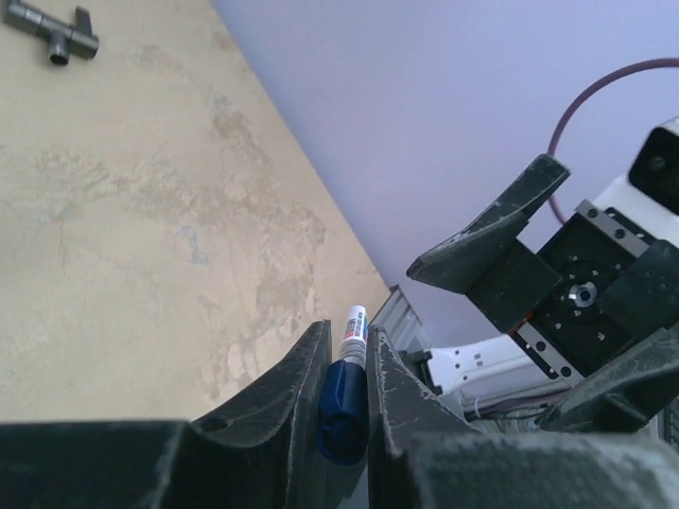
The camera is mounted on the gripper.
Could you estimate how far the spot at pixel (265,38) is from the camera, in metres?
0.843
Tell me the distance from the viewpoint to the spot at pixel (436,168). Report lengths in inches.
31.3
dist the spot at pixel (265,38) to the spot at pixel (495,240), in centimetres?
73.3
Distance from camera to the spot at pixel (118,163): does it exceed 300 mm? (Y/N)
Y
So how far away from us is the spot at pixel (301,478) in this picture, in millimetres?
78
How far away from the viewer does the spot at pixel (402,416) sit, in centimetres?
7.6
